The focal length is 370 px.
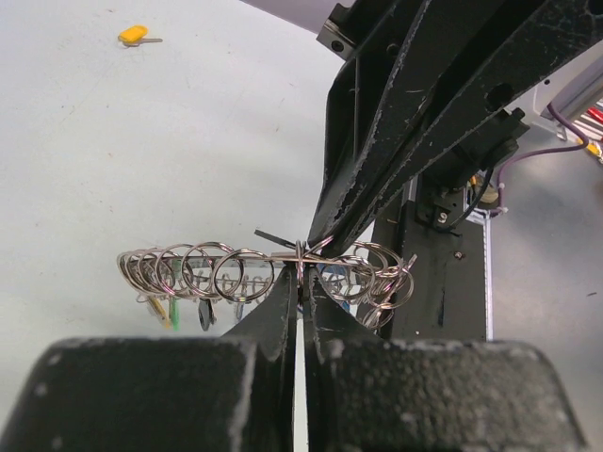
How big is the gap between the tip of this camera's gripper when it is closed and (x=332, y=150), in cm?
5.7

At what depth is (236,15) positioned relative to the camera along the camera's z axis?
0.632 metres

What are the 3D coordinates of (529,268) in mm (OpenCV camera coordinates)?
(311, 55, 506)

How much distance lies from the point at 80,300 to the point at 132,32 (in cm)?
40.7

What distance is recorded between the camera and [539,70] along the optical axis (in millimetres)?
109

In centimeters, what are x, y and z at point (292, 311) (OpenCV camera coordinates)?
(-0.3, 2.2, 10.0)

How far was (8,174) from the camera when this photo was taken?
38.0 cm

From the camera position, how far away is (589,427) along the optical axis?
40.8 centimetres

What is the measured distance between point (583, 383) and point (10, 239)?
0.643 metres

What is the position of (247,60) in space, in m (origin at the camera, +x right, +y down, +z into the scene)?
(-0.090, -0.264, 0.576)

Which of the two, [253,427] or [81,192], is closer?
[253,427]

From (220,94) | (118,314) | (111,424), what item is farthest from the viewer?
(220,94)

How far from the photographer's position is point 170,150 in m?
0.449

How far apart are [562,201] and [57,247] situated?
714mm

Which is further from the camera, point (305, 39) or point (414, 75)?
point (305, 39)

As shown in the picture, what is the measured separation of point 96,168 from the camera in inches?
16.15

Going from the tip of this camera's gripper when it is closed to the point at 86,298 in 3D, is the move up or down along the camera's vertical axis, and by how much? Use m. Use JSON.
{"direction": "down", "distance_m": 0.047}

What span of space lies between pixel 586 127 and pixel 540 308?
1.551ft

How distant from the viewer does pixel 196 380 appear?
33 mm

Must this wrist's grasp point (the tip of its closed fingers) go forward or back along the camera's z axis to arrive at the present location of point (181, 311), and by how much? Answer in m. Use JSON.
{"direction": "forward", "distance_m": 0.206}

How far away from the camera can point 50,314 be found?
12.77 inches

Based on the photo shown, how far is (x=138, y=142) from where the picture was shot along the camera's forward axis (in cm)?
44.4

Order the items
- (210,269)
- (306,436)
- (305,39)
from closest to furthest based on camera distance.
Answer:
(306,436) < (210,269) < (305,39)

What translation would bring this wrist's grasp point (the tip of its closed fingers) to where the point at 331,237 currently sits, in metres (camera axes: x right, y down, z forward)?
(0.013, -0.014, 0.007)

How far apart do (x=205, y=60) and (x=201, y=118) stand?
12.3 cm

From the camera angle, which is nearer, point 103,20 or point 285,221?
point 285,221

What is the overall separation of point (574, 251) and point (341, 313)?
0.601 meters
